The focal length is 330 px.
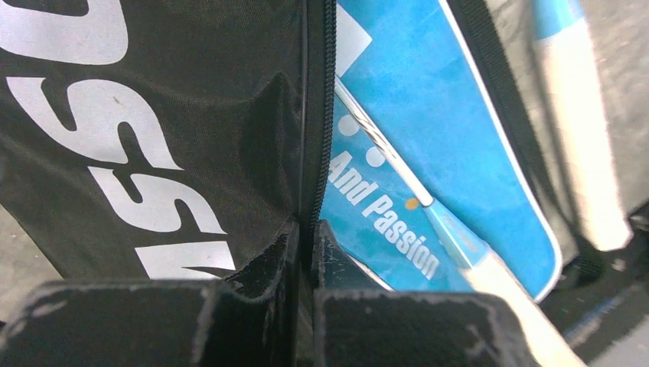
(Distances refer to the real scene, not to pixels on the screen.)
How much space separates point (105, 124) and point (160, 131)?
24 mm

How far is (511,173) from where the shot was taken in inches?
8.14

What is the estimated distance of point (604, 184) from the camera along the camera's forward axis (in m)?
0.22

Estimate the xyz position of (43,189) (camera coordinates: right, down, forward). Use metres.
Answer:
(-0.136, 0.002, 0.159)

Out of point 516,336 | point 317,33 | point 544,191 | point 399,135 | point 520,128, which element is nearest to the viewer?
point 516,336

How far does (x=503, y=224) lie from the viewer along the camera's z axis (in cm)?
21.6

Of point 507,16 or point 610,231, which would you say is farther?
point 610,231

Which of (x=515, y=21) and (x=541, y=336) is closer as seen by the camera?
(x=515, y=21)

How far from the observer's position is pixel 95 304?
33 millimetres

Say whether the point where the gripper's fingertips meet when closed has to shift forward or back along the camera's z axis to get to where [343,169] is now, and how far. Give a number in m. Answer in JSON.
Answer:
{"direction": "forward", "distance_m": 0.035}

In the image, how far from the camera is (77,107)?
0.488 feet

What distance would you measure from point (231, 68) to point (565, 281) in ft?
0.99

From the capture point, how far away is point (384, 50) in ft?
0.56

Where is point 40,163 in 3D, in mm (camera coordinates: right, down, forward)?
(-134, -11, 154)

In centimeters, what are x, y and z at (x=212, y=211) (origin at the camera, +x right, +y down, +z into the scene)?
(-5.9, 1.4, 17.6)

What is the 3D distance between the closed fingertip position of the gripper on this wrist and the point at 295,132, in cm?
4.3

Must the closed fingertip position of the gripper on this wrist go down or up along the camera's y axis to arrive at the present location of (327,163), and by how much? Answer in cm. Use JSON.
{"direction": "up", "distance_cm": 2.7}

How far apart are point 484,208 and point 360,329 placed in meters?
0.20

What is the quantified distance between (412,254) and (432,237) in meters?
0.02

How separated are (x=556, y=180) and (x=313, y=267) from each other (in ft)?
0.74

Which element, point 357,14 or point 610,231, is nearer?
point 357,14

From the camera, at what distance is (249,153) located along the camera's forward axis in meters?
0.16

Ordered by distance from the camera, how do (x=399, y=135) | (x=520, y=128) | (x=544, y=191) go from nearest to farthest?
(x=399, y=135) → (x=520, y=128) → (x=544, y=191)

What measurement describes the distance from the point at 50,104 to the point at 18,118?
1.5cm

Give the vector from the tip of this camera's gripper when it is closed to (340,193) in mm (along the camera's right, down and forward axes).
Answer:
(16, -13, 40)

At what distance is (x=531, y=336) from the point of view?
8.74 inches

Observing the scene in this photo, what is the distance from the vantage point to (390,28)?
0.547 feet
